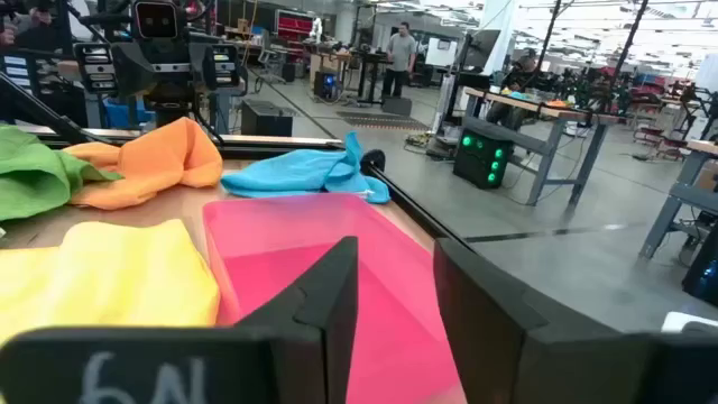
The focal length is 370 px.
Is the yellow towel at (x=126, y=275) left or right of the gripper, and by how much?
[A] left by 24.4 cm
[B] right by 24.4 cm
[A]
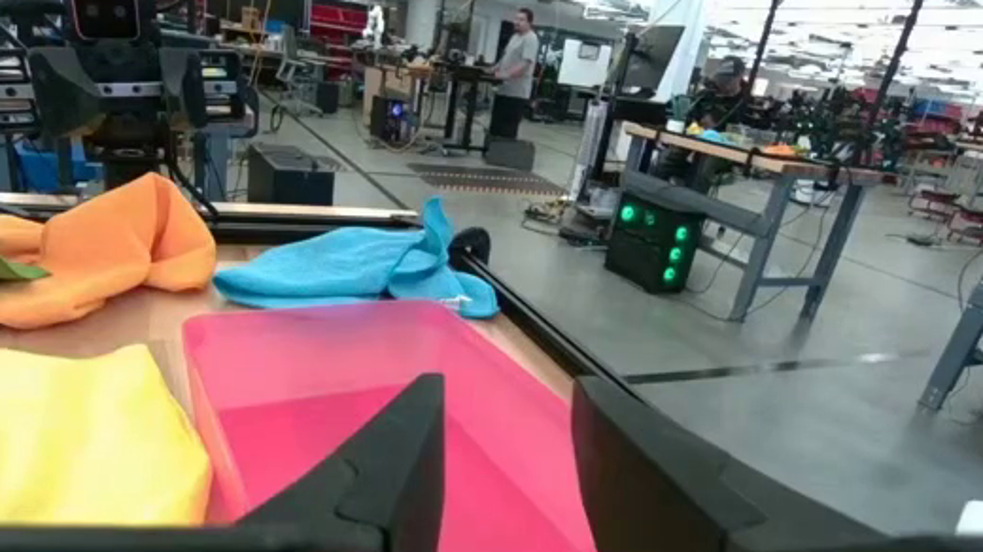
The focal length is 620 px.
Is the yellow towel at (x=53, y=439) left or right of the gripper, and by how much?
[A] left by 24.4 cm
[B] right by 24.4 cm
[A]
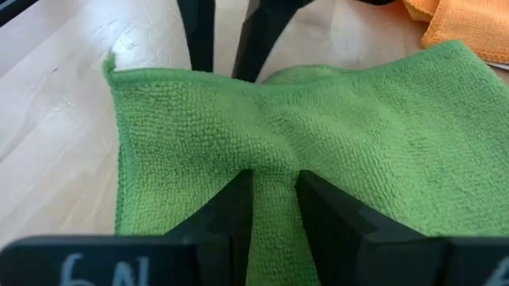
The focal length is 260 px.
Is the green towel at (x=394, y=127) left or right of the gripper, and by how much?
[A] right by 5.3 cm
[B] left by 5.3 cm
[A]
